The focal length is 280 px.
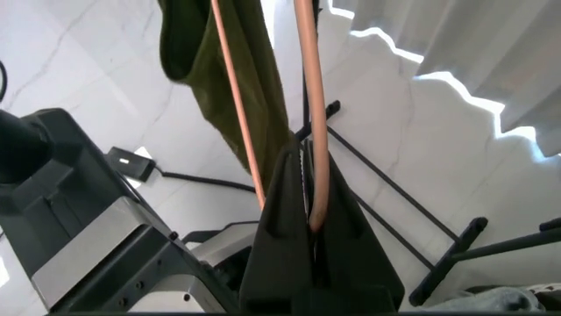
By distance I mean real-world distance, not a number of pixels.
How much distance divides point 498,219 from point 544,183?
244 millimetres

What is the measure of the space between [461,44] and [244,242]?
3.741 feet

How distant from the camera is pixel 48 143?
0.40 metres

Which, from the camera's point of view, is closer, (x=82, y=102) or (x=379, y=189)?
(x=379, y=189)

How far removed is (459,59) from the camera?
1190 millimetres

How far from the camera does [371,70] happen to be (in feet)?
4.45

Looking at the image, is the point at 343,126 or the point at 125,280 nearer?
the point at 125,280

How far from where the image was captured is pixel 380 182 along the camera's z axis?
1126 millimetres

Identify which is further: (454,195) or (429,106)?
(429,106)

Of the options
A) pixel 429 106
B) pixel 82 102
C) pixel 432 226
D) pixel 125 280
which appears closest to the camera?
pixel 125 280

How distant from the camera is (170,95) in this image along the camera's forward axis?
4.591 ft

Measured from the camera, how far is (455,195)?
1078 millimetres

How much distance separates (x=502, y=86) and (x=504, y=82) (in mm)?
21

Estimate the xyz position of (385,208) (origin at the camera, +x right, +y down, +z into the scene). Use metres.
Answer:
(0.405, 0.190, 1.081)

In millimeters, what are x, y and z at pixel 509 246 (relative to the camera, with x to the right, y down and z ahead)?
(552, 210, 671)

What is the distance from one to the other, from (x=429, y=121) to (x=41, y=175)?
1293 mm

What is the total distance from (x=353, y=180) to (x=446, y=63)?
2.209 feet

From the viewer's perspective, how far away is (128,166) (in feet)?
3.98

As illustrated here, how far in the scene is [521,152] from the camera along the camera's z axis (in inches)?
44.09

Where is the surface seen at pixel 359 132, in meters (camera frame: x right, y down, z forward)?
(0.349, -0.111, 1.229)

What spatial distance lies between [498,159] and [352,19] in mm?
911

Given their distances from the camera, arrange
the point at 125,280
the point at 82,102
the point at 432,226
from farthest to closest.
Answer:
1. the point at 82,102
2. the point at 432,226
3. the point at 125,280

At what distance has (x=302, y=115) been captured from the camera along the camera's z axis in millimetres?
1260
